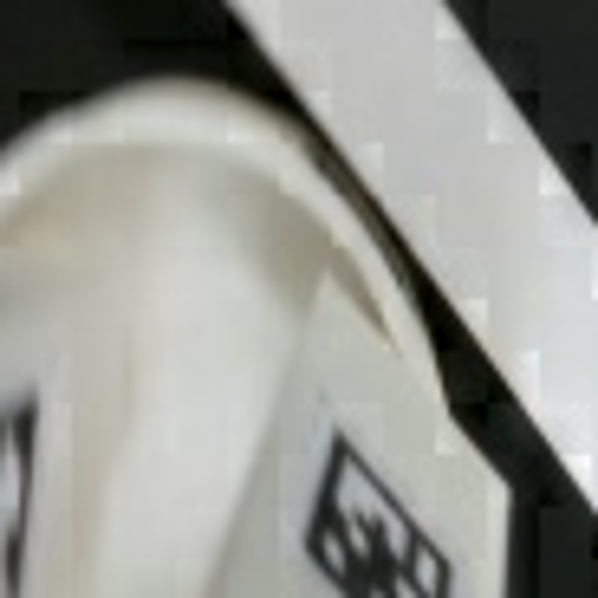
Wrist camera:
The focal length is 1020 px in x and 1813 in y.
Looking at the spot at pixel (451,94) and the spot at pixel (250,276), what sits nearer the lens is the spot at pixel (451,94).
Between the spot at pixel (9,594) and the spot at pixel (146,9), the one closer to the camera is the spot at pixel (9,594).
The actual distance between the spot at pixel (146,9) and the spot at pixel (35,529) is close to 6.4 cm.
Out of the spot at pixel (87,536) and the spot at pixel (35,529), closest to the camera is the spot at pixel (35,529).
